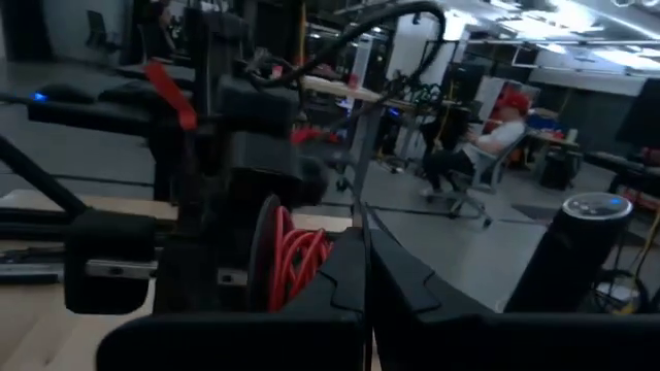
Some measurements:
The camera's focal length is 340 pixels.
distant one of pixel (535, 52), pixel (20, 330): pixel (535, 52)
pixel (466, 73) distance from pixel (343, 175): 2.0m
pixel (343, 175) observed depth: 3.4m
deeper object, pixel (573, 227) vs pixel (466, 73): pixel (466, 73)
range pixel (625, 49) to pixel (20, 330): 6.2m
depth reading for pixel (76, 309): 0.2m
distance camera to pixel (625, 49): 4.4m
